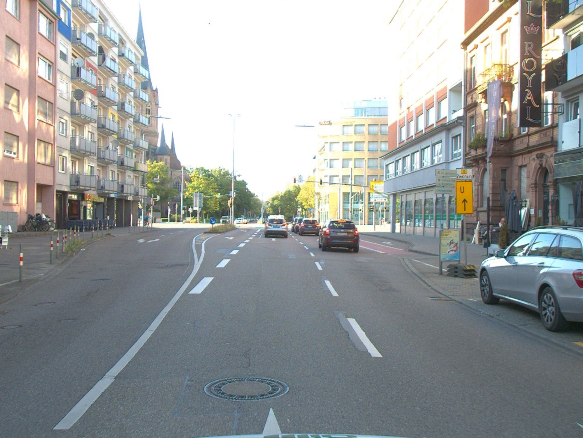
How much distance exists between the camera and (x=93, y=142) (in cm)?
5070

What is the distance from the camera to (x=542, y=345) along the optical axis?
779 cm

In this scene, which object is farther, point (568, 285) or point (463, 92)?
point (463, 92)

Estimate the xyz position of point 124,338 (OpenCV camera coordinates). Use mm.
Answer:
(-2223, 1511, 7776)

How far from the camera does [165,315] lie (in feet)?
31.0

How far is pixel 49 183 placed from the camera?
141 feet

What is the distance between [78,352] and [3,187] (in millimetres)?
33012

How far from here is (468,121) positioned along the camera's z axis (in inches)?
1578

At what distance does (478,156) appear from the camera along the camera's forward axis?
3413cm

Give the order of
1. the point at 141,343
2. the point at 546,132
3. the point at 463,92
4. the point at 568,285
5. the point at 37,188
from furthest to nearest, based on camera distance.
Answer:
1. the point at 37,188
2. the point at 463,92
3. the point at 546,132
4. the point at 568,285
5. the point at 141,343

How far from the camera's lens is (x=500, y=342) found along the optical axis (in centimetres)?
787

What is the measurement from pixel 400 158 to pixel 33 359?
181 ft

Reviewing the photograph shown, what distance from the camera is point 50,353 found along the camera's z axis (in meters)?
7.01

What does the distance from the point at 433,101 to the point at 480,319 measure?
1621 inches

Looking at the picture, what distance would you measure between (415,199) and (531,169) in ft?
77.1

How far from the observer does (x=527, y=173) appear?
3124 centimetres

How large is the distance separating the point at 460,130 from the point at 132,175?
41.9 m

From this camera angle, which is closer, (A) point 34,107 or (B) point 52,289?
(B) point 52,289

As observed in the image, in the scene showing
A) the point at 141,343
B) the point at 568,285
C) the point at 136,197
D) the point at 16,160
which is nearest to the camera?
the point at 141,343

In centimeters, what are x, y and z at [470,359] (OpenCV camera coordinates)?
(207, 154, 685)

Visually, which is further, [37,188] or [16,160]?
[37,188]

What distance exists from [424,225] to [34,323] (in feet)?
146

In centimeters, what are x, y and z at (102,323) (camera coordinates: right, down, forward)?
(-290, 152, 897)
